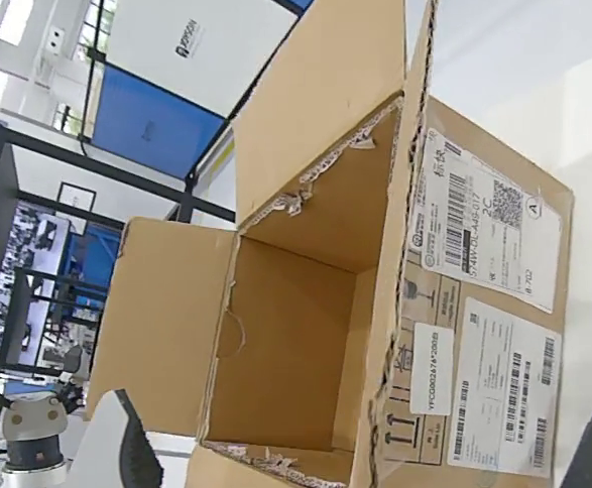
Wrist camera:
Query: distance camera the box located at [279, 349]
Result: ~0.543 m
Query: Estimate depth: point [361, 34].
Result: ~0.339 m
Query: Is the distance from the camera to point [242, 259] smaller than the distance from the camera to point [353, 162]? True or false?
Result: false
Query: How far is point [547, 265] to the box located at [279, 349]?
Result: ~0.315 m
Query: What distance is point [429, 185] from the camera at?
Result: ~0.276 m
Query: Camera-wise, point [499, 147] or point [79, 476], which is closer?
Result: point [79, 476]
